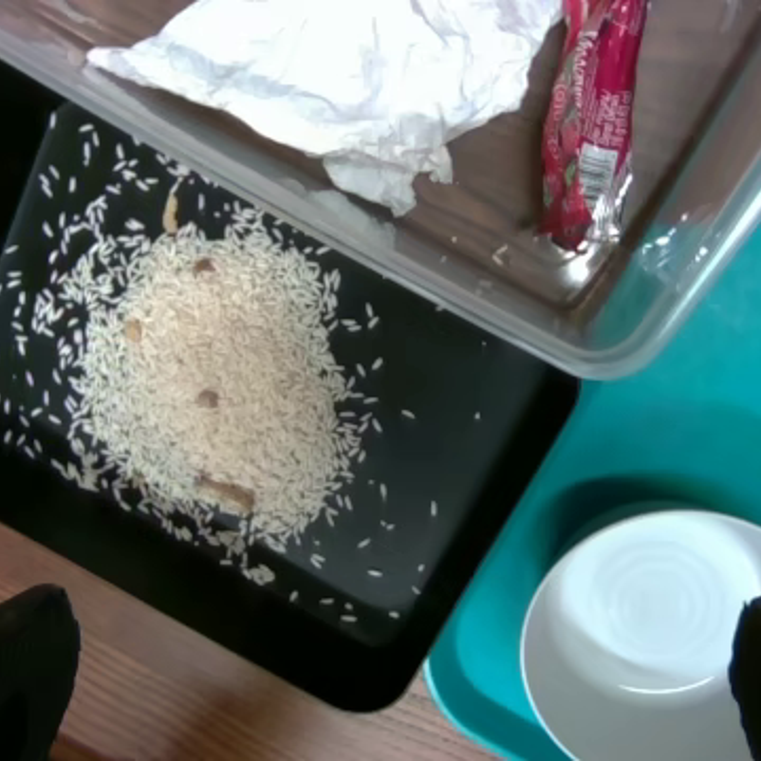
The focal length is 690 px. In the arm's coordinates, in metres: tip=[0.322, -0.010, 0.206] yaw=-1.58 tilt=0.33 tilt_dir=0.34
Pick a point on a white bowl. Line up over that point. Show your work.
White bowl: at (643, 595)
Going straight down, the gripper lands at: (466, 382)
Error right in the image ≈ 0.082 m
Error up in the image ≈ -0.092 m
Image right, in the arm's axes = (cos(yaw), sin(yaw)) = (cos(-1.58), sin(-1.58)) = (-0.009, -1.000)
Image up, in the arm's axes = (-sin(yaw), cos(yaw)) = (1.000, -0.009)
Move = error right · image right + error up · image up = 0.082 · (-0.009, -1.000) + (-0.092) · (1.000, -0.009) = (-0.093, -0.081) m
New position = tip + move = (0.322, -0.010) + (-0.093, -0.081) = (0.229, -0.091) m
Distance to move = √((-0.093)² + (-0.081)²) = 0.123 m
Lined up before moving (within 0.02 m)? 0.123 ≥ 0.02, so no
